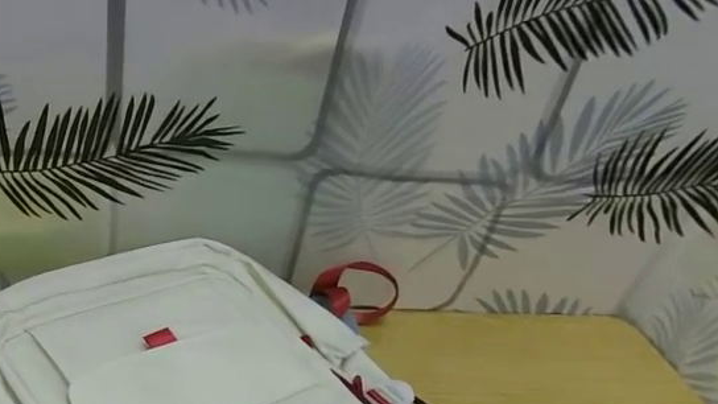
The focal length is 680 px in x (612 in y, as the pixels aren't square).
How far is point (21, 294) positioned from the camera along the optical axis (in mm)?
557

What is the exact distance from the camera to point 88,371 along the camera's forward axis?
0.495m

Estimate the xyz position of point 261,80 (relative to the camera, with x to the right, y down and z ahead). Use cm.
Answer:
(-8.6, -11.8, 62.2)

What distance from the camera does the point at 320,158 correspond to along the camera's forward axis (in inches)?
26.68

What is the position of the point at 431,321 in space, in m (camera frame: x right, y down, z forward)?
(0.080, 0.152, 0.816)

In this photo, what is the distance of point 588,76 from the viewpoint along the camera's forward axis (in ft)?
2.222

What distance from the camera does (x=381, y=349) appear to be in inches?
29.85

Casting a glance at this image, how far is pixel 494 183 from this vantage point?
2.347ft

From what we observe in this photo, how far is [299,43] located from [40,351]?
1.181ft

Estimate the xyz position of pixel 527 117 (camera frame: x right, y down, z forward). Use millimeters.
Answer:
(141, -79, 684)

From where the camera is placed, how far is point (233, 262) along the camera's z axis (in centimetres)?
68.0

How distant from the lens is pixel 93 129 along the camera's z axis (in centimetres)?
58.6

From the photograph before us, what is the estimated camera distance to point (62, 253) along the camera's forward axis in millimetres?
671

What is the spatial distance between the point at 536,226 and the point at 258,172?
0.289 metres
